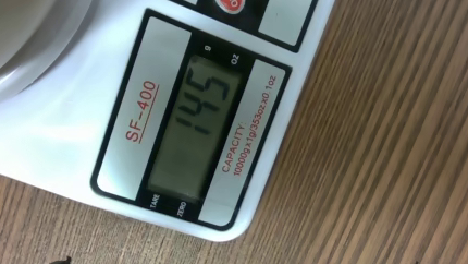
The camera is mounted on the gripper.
Q1. How much distance separates the camera from the scale at column 142, row 131 in cm?
A1. 12.7 cm.

Q2. Edge to edge, how wide is the display at column 193, row 139 in cm?
A2. Around 2.1 cm across.

Q3. Need to know how long the display at column 193, row 139 is before moving on. I need it in cm.
A3. It comes to about 5.1 cm.

Q4. How far would I have to move to get from the display at column 193, row 139 to the scale at column 142, row 131 in a straight line in cm?
A4. It comes to 1.8 cm.

